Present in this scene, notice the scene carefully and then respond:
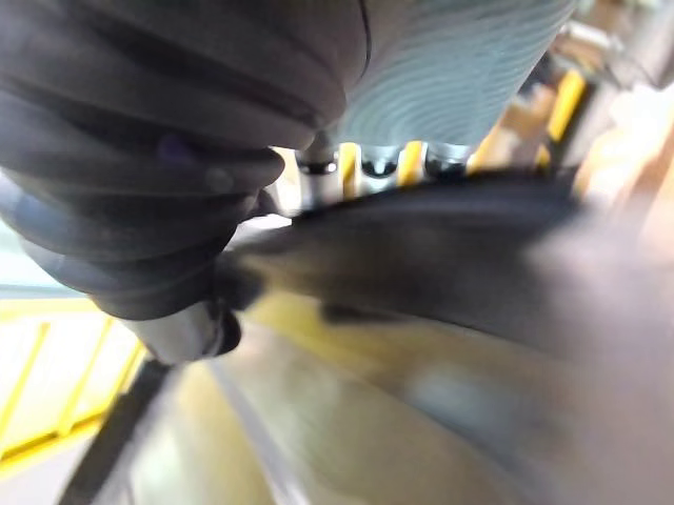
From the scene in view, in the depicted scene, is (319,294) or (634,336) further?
(319,294)

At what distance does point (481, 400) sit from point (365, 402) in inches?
0.95

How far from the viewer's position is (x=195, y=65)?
0.122 feet

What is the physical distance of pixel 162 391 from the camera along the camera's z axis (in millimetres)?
118

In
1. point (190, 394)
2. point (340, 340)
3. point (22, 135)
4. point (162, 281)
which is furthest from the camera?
point (190, 394)

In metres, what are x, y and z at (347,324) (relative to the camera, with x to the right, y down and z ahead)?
(0.004, 0.014, 0.083)

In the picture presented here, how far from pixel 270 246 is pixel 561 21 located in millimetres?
92

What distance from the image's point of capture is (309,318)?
8.7 cm

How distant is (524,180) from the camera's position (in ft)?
0.310

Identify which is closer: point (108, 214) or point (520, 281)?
point (108, 214)

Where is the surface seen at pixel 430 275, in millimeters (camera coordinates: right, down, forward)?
(26, 1, 85)

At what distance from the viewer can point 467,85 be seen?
0.088 metres

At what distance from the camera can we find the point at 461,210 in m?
0.110

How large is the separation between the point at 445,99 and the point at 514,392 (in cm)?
8.0

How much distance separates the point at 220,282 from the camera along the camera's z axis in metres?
0.094

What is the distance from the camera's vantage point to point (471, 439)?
6.1cm

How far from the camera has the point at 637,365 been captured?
0.197ft

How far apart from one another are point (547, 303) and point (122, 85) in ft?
0.331

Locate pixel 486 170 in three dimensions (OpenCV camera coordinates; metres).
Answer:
(0.051, -0.033, 0.107)

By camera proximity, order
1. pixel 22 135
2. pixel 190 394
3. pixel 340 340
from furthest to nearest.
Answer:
pixel 190 394
pixel 340 340
pixel 22 135

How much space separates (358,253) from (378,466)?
0.196 feet

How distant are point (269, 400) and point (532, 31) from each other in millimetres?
107

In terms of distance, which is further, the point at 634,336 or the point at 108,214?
the point at 634,336
